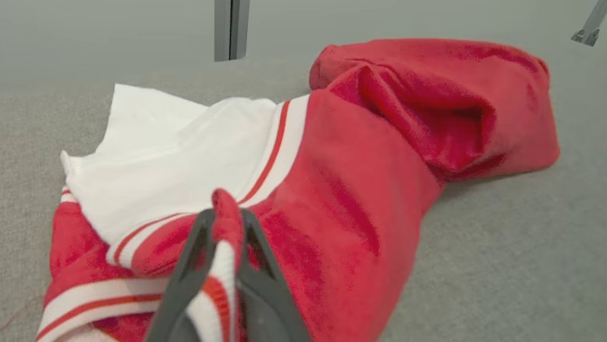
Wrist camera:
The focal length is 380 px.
How far is the point at (241, 156) from where the picture was taken, in mm? A rough figure will do.
~208 millimetres.
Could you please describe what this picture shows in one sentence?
A dark gripper pinches part of a rumpled red and white garment with striped trim, which lies on a grey surface.
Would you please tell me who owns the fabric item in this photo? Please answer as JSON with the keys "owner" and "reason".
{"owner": null, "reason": "I'm sorry, but the photo doesn't show who owns it."}
distance the garment at (353, 191) and the point at (241, 156)
(in mm) A rough figure will do.
~72 millimetres.
Compute the depth of the garment at (353, 191) in camera coordinates. (in mm) A rough figure will do.
~164 millimetres.
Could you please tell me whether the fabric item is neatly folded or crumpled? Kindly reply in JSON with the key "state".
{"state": "crumpled"}
depth from camera for the point at (56, 171)
(in mm) A rough figure will do.
~203 millimetres.
